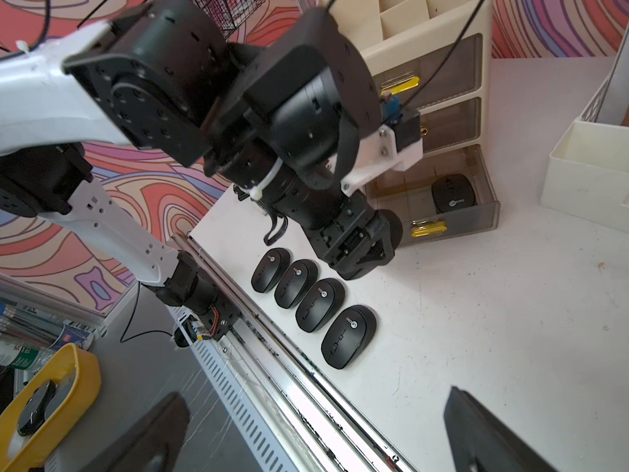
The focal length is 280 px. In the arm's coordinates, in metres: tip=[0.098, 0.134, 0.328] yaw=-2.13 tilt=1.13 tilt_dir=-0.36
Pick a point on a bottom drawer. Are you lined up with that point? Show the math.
Bottom drawer: at (467, 220)
Where the gripper would land if lowered vertically: (425, 449)
Offset right in the picture: about 0.118 m
Offset up in the picture: about 0.260 m
Picture right, in the arm's axes = (cos(yaw), sin(yaw)) = (cos(-2.13), sin(-2.13)) = (-0.531, -0.848)
Picture up, in the arm's axes = (-sin(yaw), cos(yaw)) = (0.848, -0.531)
Move = offset right * picture right + offset up * picture up = 0.118 * (-0.531, -0.848) + 0.260 * (0.848, -0.531) = (0.158, -0.238) m
New position = tip + move = (0.098, 0.134) + (0.158, -0.238) = (0.256, -0.104) m
Distance to move = sqrt(0.158^2 + (-0.238)^2) = 0.286 m
Lined up (within 0.02 m)? 0.286 >= 0.02, so no
